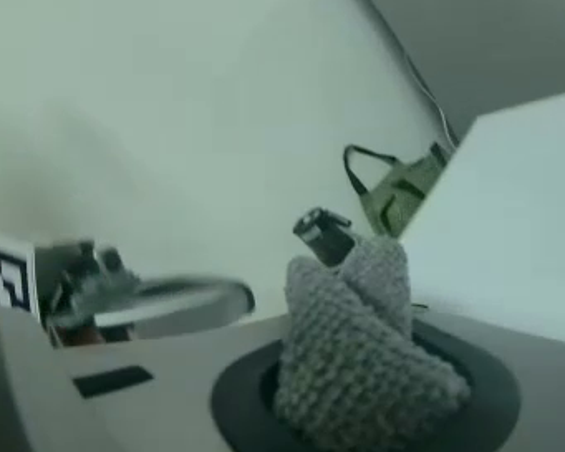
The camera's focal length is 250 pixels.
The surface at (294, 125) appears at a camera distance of 53.5 centimeters.
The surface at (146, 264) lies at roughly 50.7 centimeters from the camera.
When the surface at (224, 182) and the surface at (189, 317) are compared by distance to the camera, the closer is the surface at (189, 317).
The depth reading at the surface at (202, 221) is 52.0 centimeters.
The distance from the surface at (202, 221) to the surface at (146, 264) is 14.0 centimeters.
